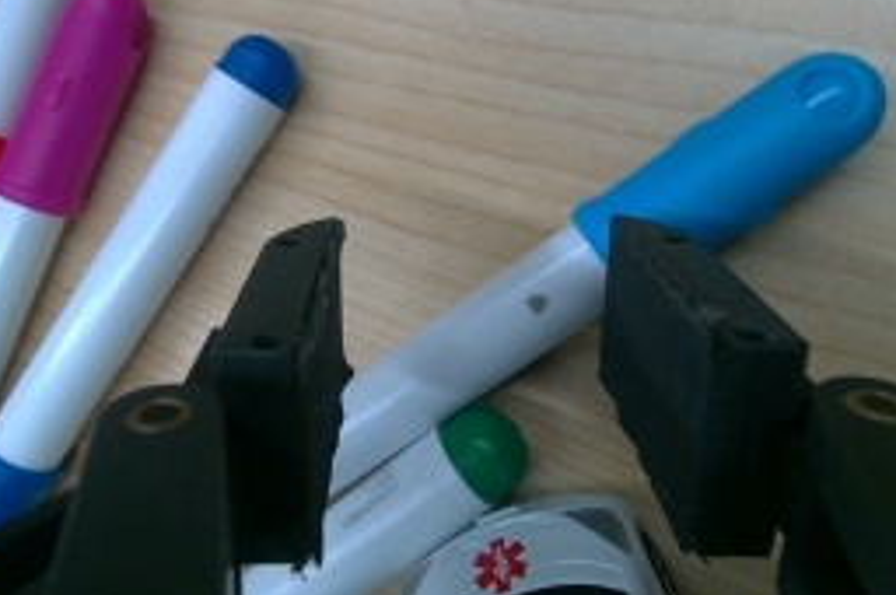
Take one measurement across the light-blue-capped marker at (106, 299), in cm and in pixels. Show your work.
True span ≈ 1.3 cm
Opposite edges: (83, 285), (145, 324)
Span in pixels = sqrt((145 - 83)^2 + (324 - 285)^2) = 73 px
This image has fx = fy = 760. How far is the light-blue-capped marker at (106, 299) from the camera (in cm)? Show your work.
Distance from the camera = focal length * true span / span in pixels = 760 * 1.3 / 73 = 13.5 cm
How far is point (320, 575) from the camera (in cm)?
12.1
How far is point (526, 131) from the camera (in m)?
0.13
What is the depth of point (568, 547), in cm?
10.5
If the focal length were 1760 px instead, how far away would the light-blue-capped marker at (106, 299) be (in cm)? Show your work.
Distance from the camera = focal length * true span / span in pixels = 1760 * 1.3 / 73 = 31.3 cm
